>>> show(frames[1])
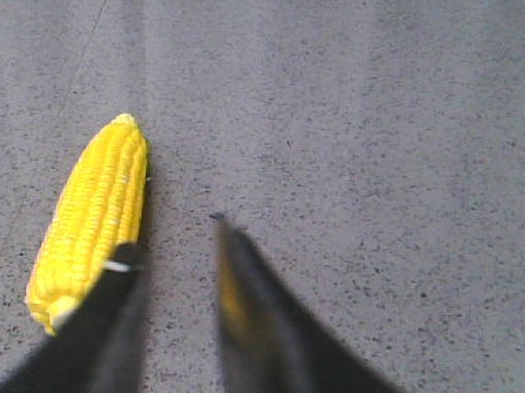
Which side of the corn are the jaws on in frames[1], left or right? right
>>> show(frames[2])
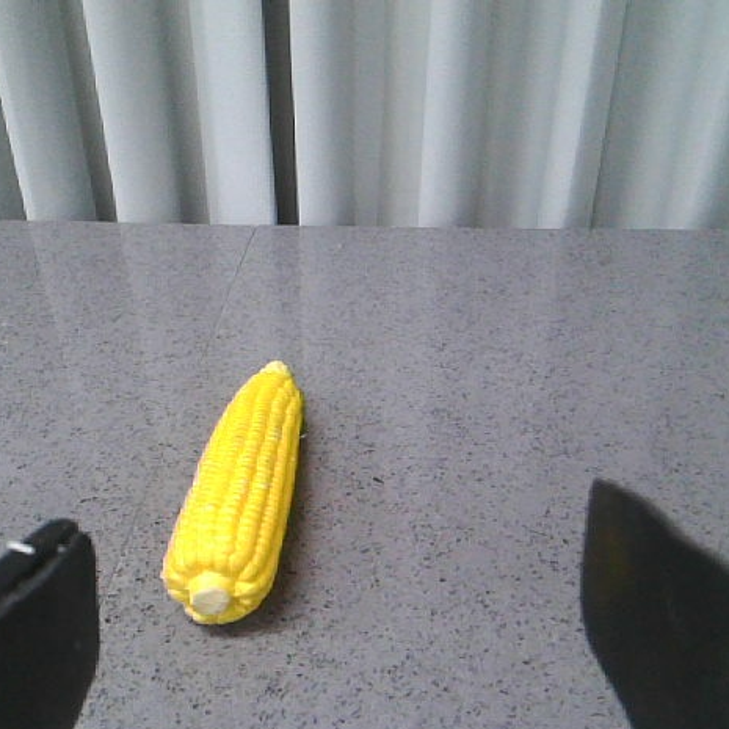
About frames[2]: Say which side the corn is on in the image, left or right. left
